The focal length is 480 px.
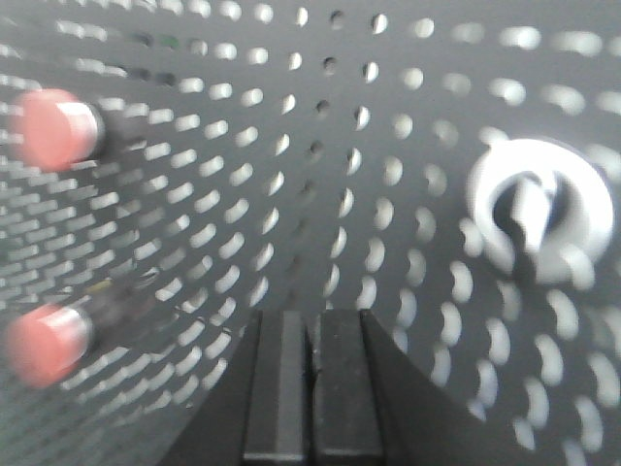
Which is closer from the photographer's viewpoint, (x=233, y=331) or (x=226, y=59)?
(x=226, y=59)

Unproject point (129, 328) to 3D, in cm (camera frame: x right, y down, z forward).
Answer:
(-9.6, 5.9, 25.7)

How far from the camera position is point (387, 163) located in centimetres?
17.8

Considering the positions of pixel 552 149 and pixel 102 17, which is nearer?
pixel 552 149

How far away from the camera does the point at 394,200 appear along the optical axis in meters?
0.18

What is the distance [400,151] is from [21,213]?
23.4cm

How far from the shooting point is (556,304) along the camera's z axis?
0.16 metres

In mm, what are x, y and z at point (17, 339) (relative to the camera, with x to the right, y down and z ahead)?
(-186, 78, 309)

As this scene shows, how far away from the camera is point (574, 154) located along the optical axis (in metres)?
0.15

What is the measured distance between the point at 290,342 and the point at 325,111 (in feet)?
0.37

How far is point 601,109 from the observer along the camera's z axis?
14.7cm

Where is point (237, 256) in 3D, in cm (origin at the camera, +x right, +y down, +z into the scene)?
(-3.3, 1.8, 21.5)

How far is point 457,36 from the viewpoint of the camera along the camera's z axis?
0.533 ft

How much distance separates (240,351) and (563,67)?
0.13 metres

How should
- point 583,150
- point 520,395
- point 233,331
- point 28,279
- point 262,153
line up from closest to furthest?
point 583,150 < point 520,395 < point 262,153 < point 233,331 < point 28,279

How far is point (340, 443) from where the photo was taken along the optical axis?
0.07 meters

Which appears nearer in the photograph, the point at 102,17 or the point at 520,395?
the point at 520,395

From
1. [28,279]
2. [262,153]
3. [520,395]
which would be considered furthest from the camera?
[28,279]

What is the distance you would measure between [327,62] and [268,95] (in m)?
0.03

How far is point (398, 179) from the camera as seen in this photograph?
0.18 metres

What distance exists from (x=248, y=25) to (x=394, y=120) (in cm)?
7.3

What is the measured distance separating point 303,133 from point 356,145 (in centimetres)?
2.3

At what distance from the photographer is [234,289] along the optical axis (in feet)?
0.72
